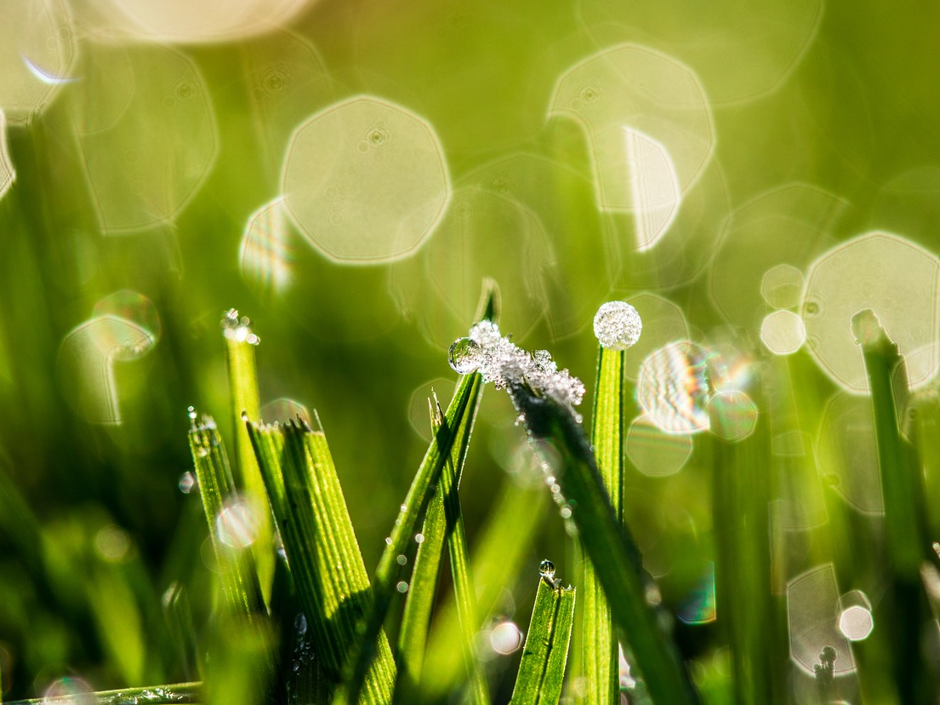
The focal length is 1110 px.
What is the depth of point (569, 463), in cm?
6.7
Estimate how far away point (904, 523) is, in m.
0.084
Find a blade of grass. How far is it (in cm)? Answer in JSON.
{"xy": [242, 440], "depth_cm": 9.4}
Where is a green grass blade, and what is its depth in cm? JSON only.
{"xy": [437, 526], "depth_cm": 8.1}
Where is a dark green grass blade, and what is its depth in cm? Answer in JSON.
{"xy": [613, 484], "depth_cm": 8.1}
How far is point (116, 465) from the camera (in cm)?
13.4
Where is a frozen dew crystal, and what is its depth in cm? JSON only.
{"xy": [514, 367], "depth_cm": 7.3}
